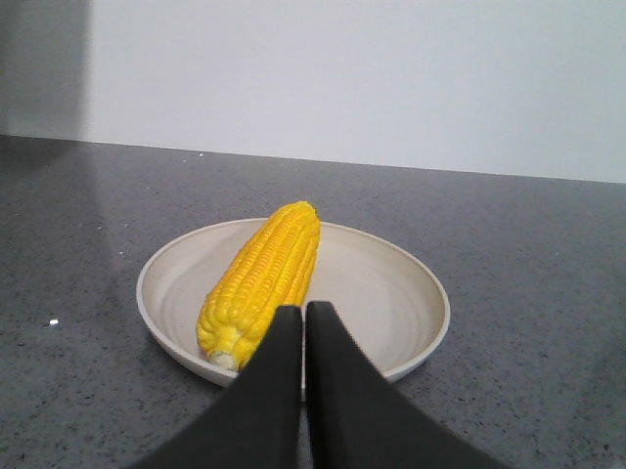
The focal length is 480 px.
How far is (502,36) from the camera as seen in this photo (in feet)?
2.025

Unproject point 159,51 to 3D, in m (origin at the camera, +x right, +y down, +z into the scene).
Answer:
(-0.182, -0.206, 0.620)

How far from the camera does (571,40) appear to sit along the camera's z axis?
2.035 feet

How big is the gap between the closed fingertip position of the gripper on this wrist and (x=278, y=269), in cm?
15.5

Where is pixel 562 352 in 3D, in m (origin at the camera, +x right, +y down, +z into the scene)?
(0.166, 0.089, 0.311)

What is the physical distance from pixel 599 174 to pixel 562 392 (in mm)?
519

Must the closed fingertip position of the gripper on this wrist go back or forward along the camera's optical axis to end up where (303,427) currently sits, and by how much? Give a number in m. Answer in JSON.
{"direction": "back", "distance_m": 0.019}

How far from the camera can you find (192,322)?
28.3 cm

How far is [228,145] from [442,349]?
0.450 m

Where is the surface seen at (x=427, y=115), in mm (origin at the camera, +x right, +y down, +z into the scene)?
(169, -131, 656)

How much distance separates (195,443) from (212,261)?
0.289 metres

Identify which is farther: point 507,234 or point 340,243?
point 507,234

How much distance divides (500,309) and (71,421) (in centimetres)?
28.0

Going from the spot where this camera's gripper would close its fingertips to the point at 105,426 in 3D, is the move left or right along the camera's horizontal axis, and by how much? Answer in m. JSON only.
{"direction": "left", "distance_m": 0.091}

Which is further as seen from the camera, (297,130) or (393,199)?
(297,130)

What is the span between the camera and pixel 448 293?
1.188ft

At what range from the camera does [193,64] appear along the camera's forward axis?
2.056ft

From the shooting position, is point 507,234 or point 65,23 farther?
point 65,23

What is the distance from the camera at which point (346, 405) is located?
7.4cm

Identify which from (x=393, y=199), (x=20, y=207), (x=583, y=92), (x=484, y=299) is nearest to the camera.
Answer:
(x=484, y=299)

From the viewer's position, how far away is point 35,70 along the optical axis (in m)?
0.628

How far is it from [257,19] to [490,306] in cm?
44.5

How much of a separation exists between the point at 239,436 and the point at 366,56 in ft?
2.012

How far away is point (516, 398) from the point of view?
267 mm

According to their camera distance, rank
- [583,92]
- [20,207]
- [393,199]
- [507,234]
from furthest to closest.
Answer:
[583,92], [393,199], [507,234], [20,207]

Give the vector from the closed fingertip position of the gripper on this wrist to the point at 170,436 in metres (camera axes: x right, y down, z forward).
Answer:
(-0.060, 0.072, 0.101)

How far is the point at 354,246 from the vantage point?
0.384 meters
